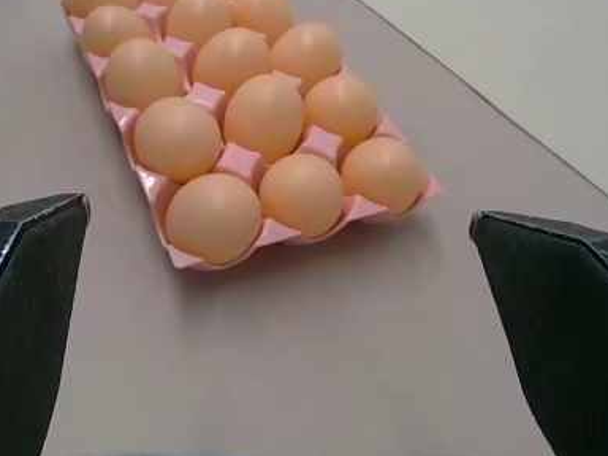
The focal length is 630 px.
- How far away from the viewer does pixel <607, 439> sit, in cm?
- 7.6cm.
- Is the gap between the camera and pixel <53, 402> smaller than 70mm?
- No.
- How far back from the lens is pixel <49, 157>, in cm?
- 31.0cm.
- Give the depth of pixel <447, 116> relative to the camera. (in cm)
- 38.5cm.
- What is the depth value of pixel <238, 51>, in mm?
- 319mm.
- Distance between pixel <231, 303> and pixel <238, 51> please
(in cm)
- 13.4cm.
